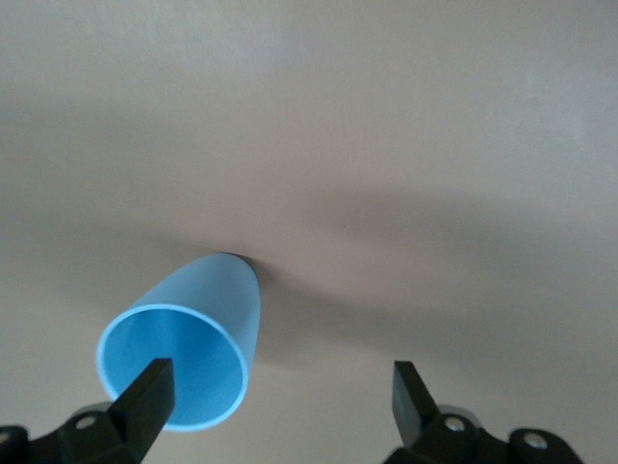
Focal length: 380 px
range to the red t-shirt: Not in the image
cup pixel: <189, 343>
